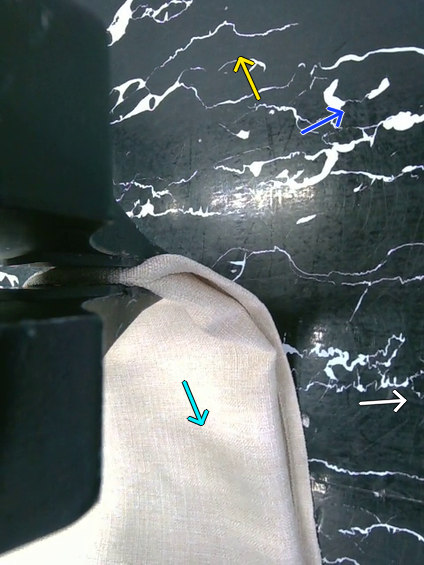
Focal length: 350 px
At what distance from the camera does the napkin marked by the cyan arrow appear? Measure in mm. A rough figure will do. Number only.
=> 184
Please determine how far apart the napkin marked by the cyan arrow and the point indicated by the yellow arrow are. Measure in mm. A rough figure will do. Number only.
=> 202
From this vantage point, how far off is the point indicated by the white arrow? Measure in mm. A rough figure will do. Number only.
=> 156
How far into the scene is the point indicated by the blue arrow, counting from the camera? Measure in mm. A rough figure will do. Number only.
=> 169
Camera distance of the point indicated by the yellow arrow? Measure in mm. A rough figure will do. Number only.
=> 190
